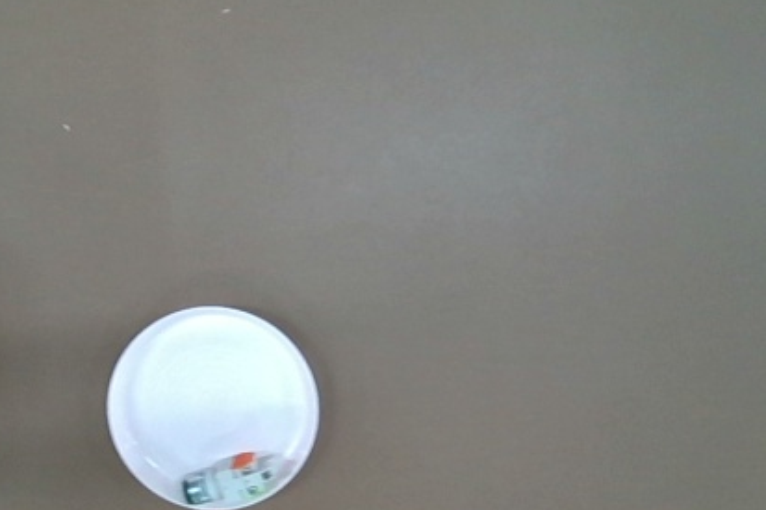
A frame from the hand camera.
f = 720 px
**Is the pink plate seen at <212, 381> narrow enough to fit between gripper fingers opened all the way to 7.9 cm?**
no

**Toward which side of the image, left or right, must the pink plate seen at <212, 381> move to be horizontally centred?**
right

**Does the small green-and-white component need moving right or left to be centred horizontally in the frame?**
right

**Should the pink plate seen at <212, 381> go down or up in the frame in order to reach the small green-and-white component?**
down

